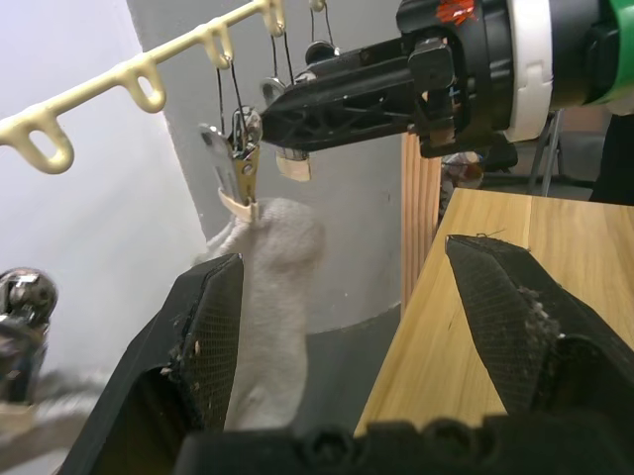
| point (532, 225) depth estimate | 44.4 centimetres |
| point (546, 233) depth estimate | 42.9 centimetres |
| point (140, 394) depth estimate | 6.1 centimetres |
